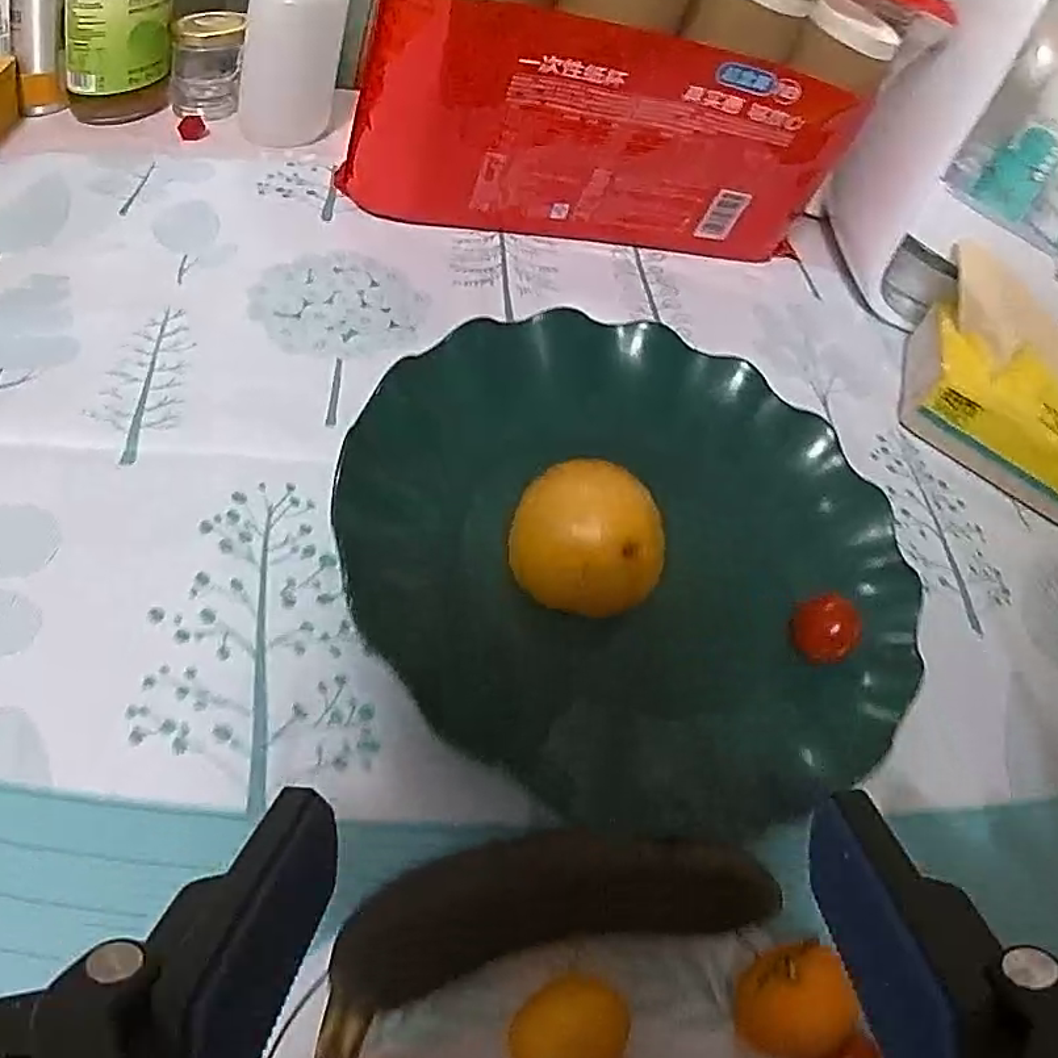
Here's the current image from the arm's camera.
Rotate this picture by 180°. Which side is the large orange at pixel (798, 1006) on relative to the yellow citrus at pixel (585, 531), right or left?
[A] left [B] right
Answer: A
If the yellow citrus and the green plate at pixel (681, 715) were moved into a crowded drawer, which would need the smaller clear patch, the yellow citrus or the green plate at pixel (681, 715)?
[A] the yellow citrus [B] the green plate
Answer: A
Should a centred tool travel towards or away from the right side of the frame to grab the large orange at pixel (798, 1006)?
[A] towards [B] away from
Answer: A
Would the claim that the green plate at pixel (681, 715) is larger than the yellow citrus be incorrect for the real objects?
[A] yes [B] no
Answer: B
